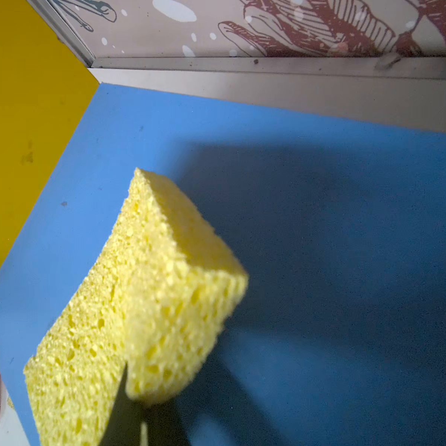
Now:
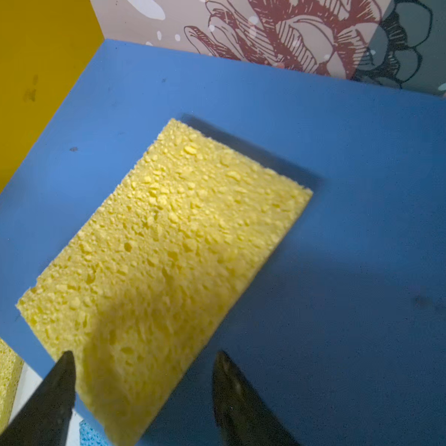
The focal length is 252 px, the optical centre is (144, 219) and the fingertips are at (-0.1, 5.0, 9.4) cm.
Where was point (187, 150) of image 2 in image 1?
[141, 213]
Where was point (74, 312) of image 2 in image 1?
[56, 388]
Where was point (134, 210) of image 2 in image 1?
[105, 282]
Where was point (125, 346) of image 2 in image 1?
[84, 438]
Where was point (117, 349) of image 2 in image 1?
[79, 440]
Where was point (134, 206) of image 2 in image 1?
[106, 277]
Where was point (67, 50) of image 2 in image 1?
[60, 107]
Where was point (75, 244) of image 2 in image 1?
[65, 315]
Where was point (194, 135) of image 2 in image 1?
[147, 195]
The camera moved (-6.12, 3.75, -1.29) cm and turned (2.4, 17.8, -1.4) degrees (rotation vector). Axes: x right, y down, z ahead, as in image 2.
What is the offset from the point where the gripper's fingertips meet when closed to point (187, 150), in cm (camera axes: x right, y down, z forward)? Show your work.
Match in image 1: (141, 213)
Lens distortion: small
Without the rotation = (141, 213) rotated by (-2.4, -17.8, 1.4) degrees = (60, 223)
Disparity in x = 60 − 187 = -127 px
Pixels from centre = 60 − 144 = -84 px
Depth = (focal length × move right − pixels from centre × move ahead) ÷ disparity = (252 × (-6.12) − (-84) × (-1.29)) ÷ (-127) = (-1542.24 − 108.36) ÷ (-127) = -1650.6 ÷ (-127) = 13.0 cm
Right of the camera ≈ 2.2 cm
Down from the camera ≈ -3.3 cm
Offset = (right, down, depth) − fingertips = (2.2, -3.3, 13.0) − (-0.1, 5.0, 9.4) = (2.3, -8.3, 3.6) cm
Is that point where the fingertips would close? no
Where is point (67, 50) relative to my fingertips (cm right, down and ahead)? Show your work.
Match in image 1: (60, 107)
Lens distortion: small
Without the rotation = (60, 107) rotated by (-2.4, -17.8, 1.4) degrees = (-34, 98)
Disparity in x = -34 − 67 = -101 px
Pixels from centre = -34 − 144 = -178 px
Depth = (focal length × move right − pixels from centre × move ahead) ÷ disparity = (252 × (-6.12) − (-178) × (-1.29)) ÷ (-101) = (-1542.24 − 229.62) ÷ (-101) = -1771.86 ÷ (-101) = 17.5 cm
Right of the camera ≈ -5.4 cm
Down from the camera ≈ -11.0 cm
Offset = (right, down, depth) − fingertips = (-5.4, -11.0, 17.5) − (-0.1, 5.0, 9.4) = (-5.3, -16.0, 8.1) cm
Is that point where the fingertips would close? no
